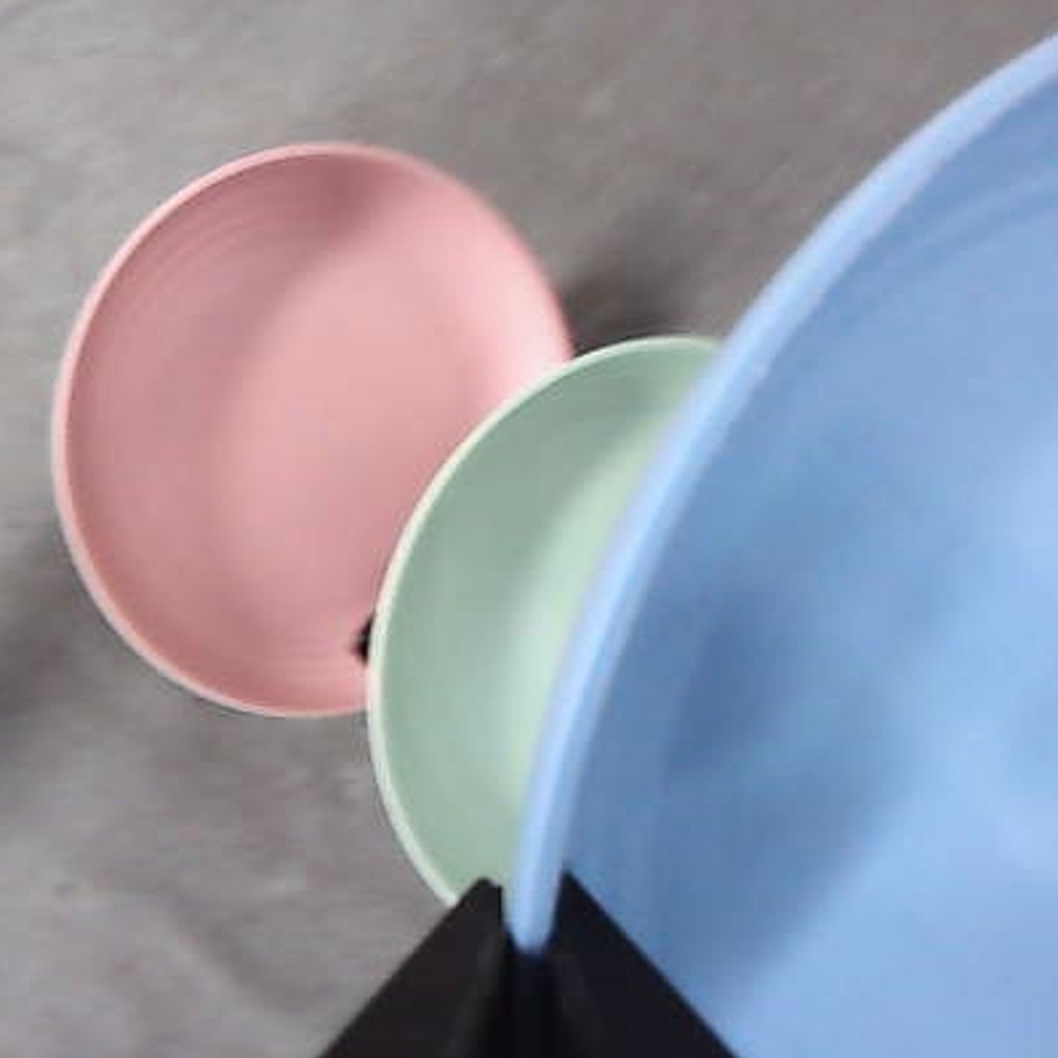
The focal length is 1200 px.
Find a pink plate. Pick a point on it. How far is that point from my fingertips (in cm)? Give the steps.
Where the fingertips would meet: at (529, 919), depth ≈ 12.3 cm
Pink plate: at (318, 315), depth ≈ 45.2 cm
Ahead = object depth − fingertip depth = 45.2 − 12.3 = 32.9 cm
Right of the fingertips ≈ -7.7 cm
Down from the fingertips ≈ -14.8 cm
Straight-line distance = √(ahead² + right² + down²) = √(32.9² + (-7.7)² + (-14.8)²) = 36.9 cm
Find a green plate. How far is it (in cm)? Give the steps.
Pixel: (507, 534)
Opposite edges: (401, 841), (593, 353)
Size in pixels = √((593 − 401)² + (841 − 353)²) = 524 px
Real size ≈ 15.1 cm
Distance = focal length × real size / size in pixels = 1200 × 15.1 / 524 = 34.6 cm
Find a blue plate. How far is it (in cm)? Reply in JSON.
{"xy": [944, 752], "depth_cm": 15.6}
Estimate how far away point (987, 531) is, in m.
0.150
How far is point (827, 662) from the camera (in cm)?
14.7
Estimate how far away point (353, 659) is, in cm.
45.3
